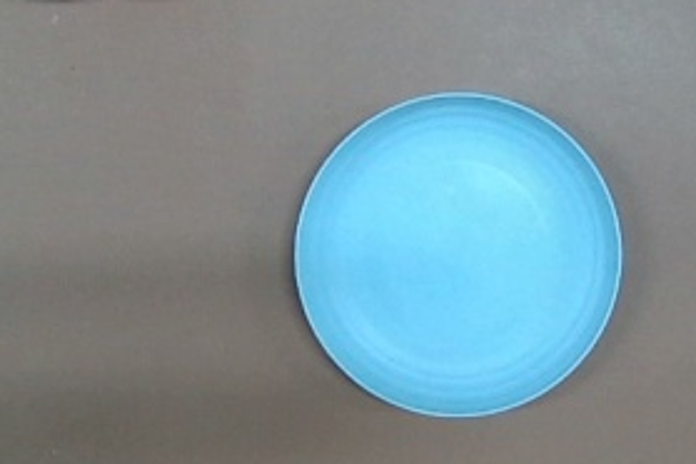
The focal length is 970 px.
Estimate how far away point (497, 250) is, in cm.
60.9
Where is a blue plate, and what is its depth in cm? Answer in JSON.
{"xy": [455, 223], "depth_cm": 60.7}
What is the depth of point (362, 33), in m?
0.597
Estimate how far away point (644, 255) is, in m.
0.611
